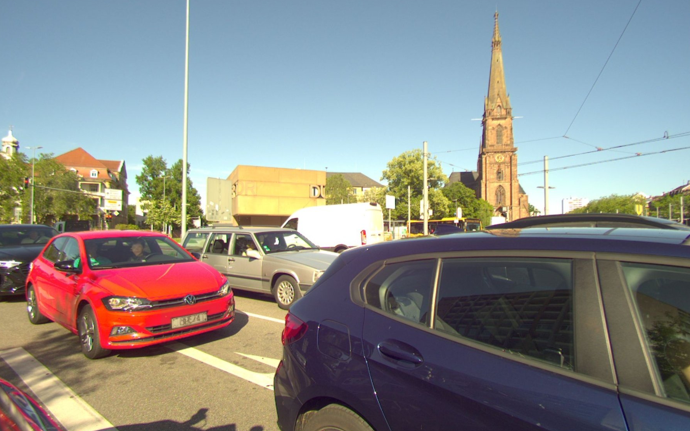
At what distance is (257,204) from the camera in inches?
1499

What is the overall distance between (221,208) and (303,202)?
81.9ft

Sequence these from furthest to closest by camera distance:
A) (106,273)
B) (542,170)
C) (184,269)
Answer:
(542,170) → (184,269) → (106,273)

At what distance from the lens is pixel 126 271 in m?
4.66

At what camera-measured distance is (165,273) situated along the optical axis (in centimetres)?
471

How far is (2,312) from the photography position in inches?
272

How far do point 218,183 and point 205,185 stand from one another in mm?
718

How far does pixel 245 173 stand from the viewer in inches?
1486

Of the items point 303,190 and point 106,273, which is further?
point 303,190

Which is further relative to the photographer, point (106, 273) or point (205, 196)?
point (205, 196)

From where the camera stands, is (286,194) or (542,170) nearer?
(542,170)

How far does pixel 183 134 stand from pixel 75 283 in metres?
12.7

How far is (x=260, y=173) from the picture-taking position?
38314mm

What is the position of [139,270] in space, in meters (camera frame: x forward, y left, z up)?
(4.69, 2.51, -0.66)

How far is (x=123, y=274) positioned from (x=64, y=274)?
1025 millimetres

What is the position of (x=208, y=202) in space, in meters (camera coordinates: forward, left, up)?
(14.52, 5.14, 0.50)

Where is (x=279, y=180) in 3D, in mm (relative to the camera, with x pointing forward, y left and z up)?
(39008, 6636, 3486)

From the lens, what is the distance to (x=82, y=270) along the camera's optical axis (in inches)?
185

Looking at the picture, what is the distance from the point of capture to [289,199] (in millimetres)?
39348

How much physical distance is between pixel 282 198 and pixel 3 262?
31.6m

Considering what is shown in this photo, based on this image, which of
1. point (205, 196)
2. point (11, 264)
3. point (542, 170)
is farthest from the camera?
point (542, 170)

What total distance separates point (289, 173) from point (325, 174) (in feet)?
12.8

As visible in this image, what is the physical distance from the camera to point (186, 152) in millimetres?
16367
